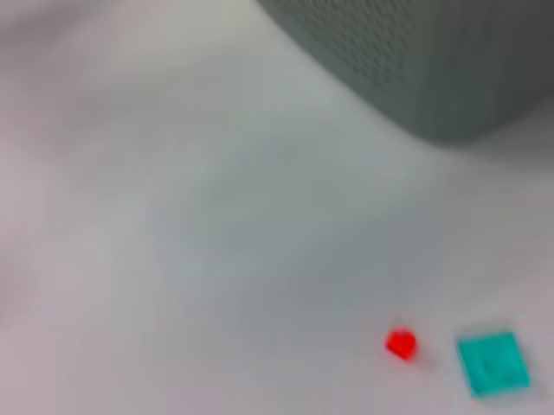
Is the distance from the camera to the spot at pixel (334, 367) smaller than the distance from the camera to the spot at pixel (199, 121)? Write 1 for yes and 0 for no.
1
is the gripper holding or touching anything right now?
Nothing that can be seen.
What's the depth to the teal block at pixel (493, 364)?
The depth is 0.302 metres.
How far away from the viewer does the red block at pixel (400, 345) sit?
It's 0.316 metres away.
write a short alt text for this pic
Blurry view of a small red piece and a teal square on a pale surface, with a dark grey textured object in the top right corner.
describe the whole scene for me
A small red object and a flat-looking teal square sit near each other on a pale, blurry surface, toward the lower right. A dark grey object with a textured side comes in from the top right corner and is only partly in view. The rest of the surface looks empty, with soft shading across it.
